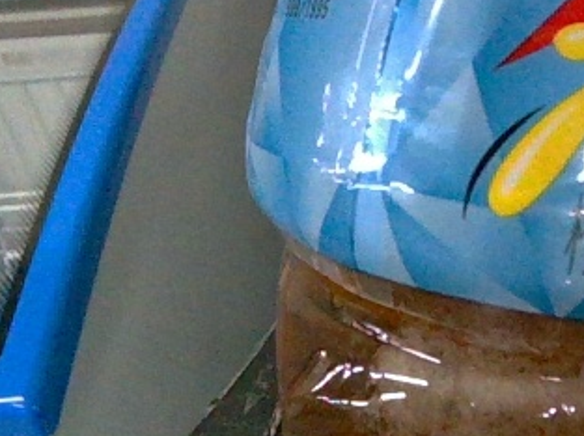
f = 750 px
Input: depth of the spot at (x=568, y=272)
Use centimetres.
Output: 6.2 cm.
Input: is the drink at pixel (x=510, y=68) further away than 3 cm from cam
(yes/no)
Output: Yes.
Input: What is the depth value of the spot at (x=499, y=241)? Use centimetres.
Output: 6.2 cm.
